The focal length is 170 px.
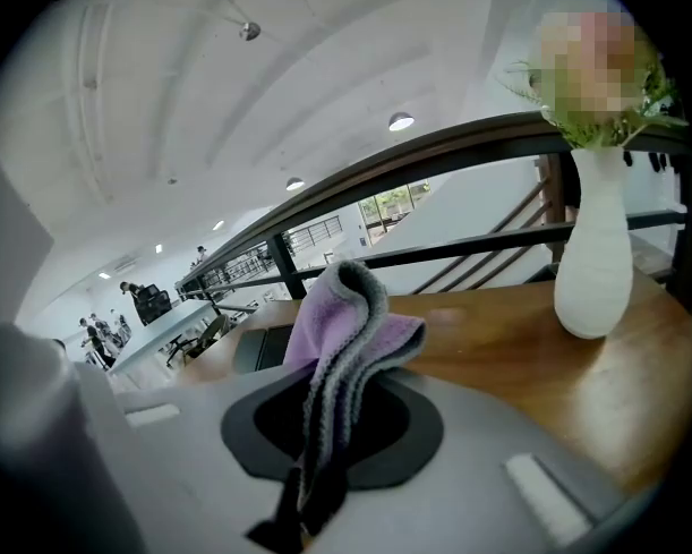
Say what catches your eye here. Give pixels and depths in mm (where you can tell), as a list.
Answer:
- vase (596,256)
- cloth (342,325)
- telephone (249,349): 186 mm

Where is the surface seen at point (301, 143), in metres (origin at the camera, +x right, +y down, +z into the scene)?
(-1.214, -3.801, 4.079)

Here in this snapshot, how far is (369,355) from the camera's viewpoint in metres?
0.082

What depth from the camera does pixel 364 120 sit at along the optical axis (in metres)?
3.576

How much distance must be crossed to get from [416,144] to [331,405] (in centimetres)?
42.7

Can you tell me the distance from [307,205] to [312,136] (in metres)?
5.094

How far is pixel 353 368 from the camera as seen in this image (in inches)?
3.09

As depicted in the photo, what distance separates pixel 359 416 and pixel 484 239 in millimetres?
440

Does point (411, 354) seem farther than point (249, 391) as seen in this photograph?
Yes

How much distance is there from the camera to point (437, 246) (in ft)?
1.346

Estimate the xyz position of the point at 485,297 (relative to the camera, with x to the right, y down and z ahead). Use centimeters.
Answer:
(27.0, 3.9, 28.4)

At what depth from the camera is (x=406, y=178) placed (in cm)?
34.6

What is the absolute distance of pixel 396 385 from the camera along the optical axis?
7.0cm

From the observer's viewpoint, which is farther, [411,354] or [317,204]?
[317,204]

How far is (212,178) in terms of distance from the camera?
352.5 centimetres

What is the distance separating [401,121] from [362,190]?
3697 mm

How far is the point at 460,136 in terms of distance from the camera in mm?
245

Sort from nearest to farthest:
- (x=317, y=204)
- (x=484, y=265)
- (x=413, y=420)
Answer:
(x=413, y=420)
(x=317, y=204)
(x=484, y=265)
